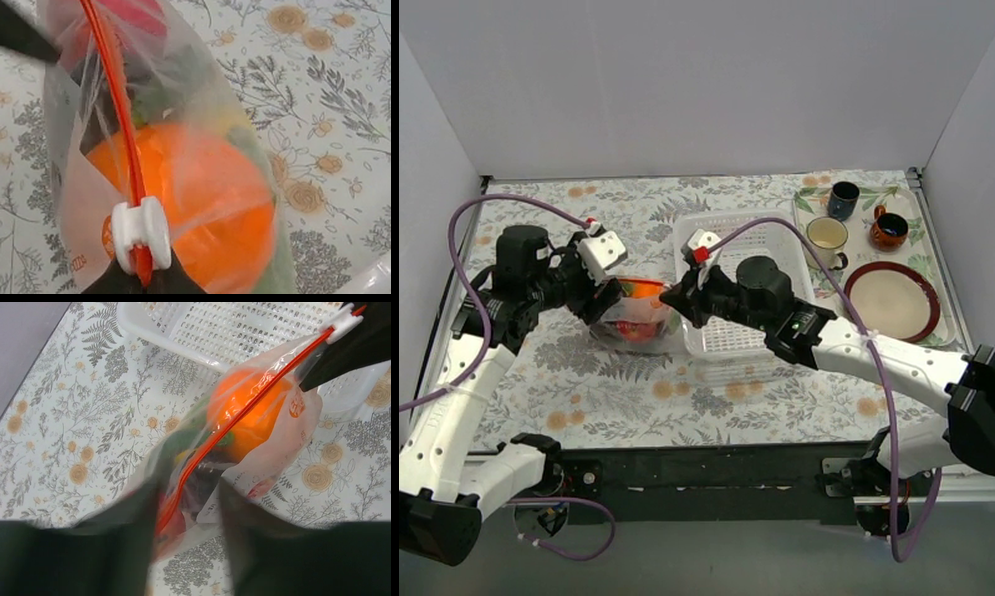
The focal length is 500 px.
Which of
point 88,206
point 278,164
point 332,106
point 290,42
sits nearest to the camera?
point 88,206

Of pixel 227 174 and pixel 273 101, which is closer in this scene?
pixel 227 174

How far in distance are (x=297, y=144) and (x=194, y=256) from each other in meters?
0.303

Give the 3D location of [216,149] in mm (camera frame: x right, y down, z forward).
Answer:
(7, 1, 174)

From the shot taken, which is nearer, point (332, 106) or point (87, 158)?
point (87, 158)

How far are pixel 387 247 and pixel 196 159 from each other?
0.271 m

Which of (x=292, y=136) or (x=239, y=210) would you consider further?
(x=292, y=136)

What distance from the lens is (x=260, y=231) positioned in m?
0.171

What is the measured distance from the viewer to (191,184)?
16.0 centimetres

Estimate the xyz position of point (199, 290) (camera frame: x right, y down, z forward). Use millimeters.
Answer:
(1, 28, 96)

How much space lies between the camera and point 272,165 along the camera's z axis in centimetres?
42.8

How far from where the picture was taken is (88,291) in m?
0.093

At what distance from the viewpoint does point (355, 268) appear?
37.6 cm

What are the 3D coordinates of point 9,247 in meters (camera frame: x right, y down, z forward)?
(-0.153, 0.083, 0.390)

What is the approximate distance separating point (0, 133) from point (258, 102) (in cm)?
24.3

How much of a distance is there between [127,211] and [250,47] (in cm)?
41.8

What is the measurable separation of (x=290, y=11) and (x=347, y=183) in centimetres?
20.5

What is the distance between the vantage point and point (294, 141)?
0.440 metres

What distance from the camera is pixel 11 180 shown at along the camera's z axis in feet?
1.396

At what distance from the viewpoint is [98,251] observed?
160mm

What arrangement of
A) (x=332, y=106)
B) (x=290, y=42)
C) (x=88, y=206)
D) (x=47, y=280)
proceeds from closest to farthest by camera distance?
1. (x=88, y=206)
2. (x=47, y=280)
3. (x=332, y=106)
4. (x=290, y=42)

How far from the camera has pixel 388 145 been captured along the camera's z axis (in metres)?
0.435

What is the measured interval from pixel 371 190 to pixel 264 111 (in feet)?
0.376
